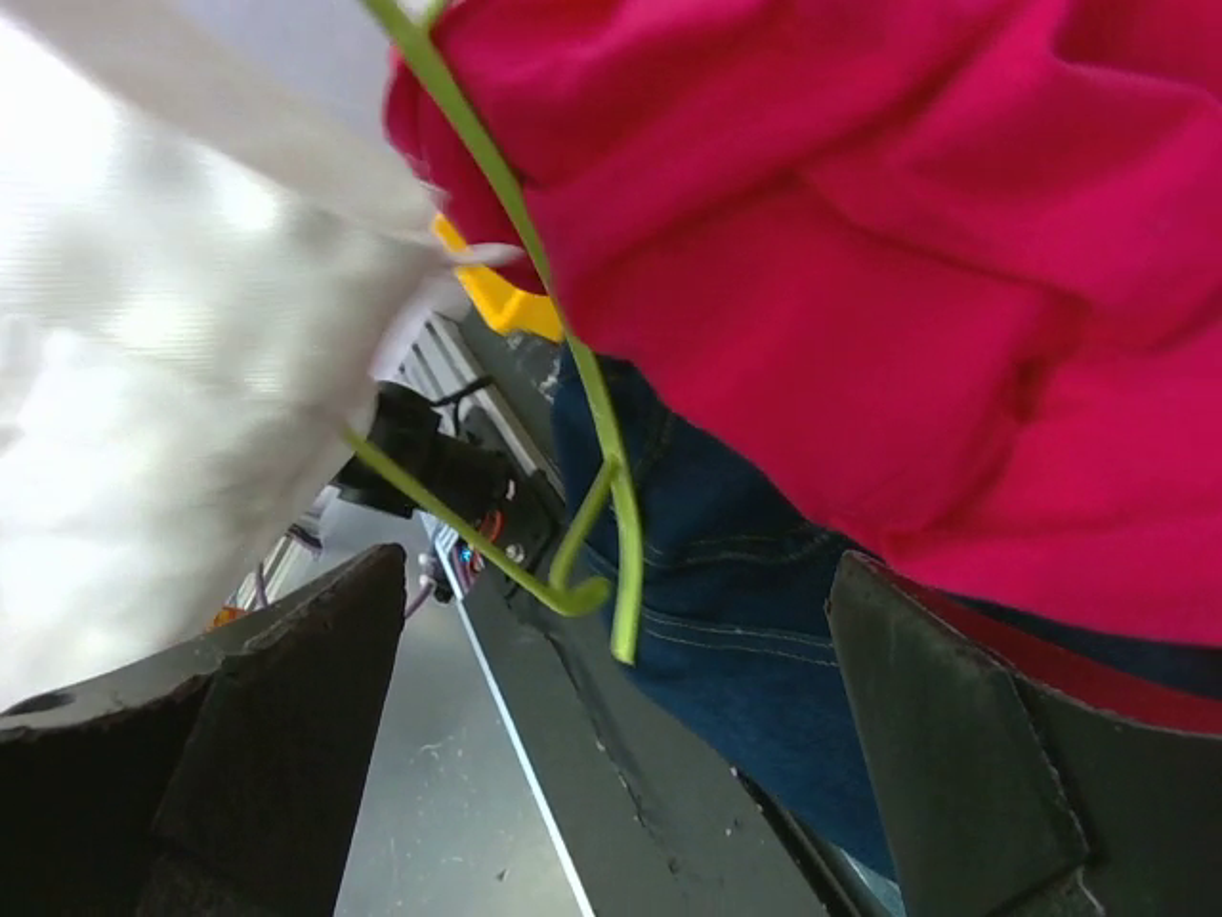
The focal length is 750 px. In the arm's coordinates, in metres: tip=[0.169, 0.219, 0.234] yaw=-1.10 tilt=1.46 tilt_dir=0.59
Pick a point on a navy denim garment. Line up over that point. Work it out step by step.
Navy denim garment: pixel (736, 658)
Where the gripper would land: (1024, 721)
Error right in the image ~ -0.050 m
Error up in the image ~ 0.013 m
Image right, in the arm's axes = (cos(yaw), sin(yaw)) = (cos(-1.10), sin(-1.10)) = (0.454, -0.891)
Image up, in the arm's axes = (-sin(yaw), cos(yaw)) = (0.891, 0.454)
Move = error right * image right + error up * image up = -0.050 * (0.454, -0.891) + 0.013 * (0.891, 0.454) = (-0.011, 0.050) m
New position = tip + move = (0.169, 0.219) + (-0.011, 0.050) = (0.158, 0.269) m
Length of the move = sqrt((-0.011)**2 + 0.050**2) = 0.051 m
Lined up before moving (within 0.02 m)? 0.051 >= 0.02, so no
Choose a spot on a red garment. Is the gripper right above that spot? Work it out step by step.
Red garment: pixel (902, 239)
Where the gripper would land: (1024, 721)
Error right in the image ~ 0.053 m, after correcting for the viewing angle (in raw pixels, the point is left of the landing spot)
Error up in the image ~ 0.092 m
Image right, in the arm's axes = (cos(yaw), sin(yaw)) = (cos(-1.10), sin(-1.10)) = (0.454, -0.891)
Image up, in the arm's axes = (-sin(yaw), cos(yaw)) = (0.891, 0.454)
Move = error right * image right + error up * image up = 0.053 * (0.454, -0.891) + 0.092 * (0.891, 0.454) = (0.106, -0.005) m
New position = tip + move = (0.169, 0.219) + (0.106, -0.005) = (0.275, 0.214) m
Length of the move = sqrt(0.106**2 + (-0.005)**2) = 0.106 m
Lined up (within 0.02 m)? 0.106 >= 0.02, so no
